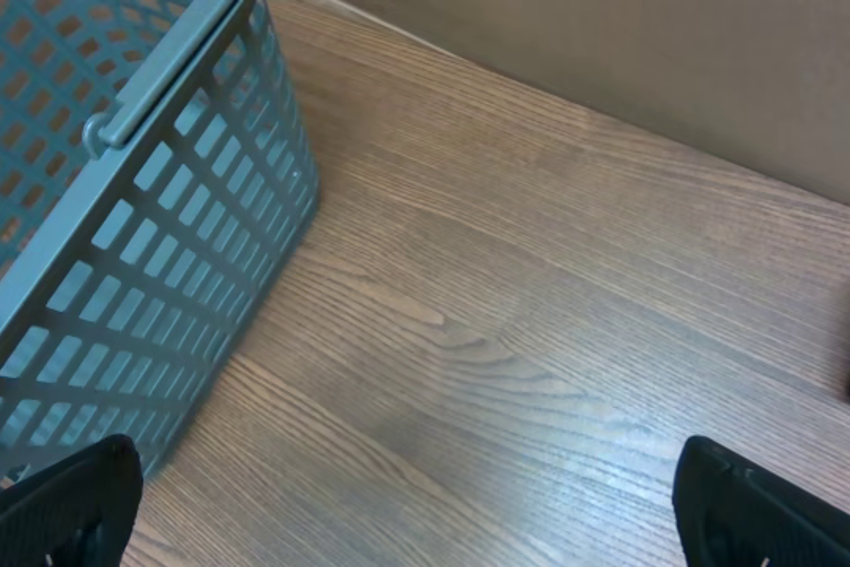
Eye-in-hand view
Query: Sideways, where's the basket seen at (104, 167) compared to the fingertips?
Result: Close to 128 millimeters left.
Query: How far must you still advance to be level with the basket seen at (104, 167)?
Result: Close to 151 millimeters.
